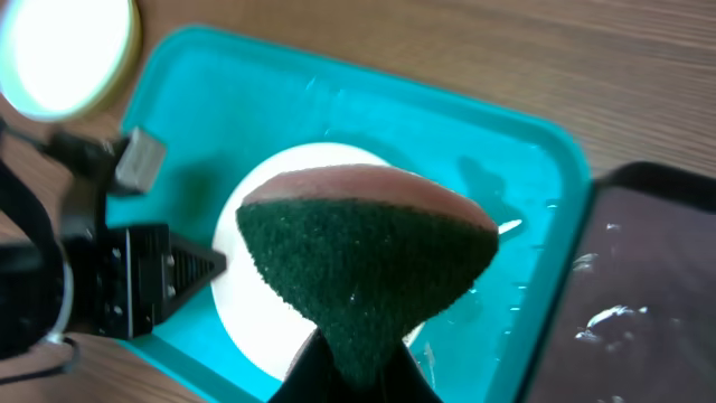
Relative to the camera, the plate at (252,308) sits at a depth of 12 inches.
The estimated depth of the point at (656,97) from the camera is 10 inches.
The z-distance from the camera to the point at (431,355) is 11 inches.
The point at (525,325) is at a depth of 10 inches.
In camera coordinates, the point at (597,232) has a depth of 10 inches.
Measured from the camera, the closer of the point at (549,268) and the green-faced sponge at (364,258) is the green-faced sponge at (364,258).
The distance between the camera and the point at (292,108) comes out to 13 inches.
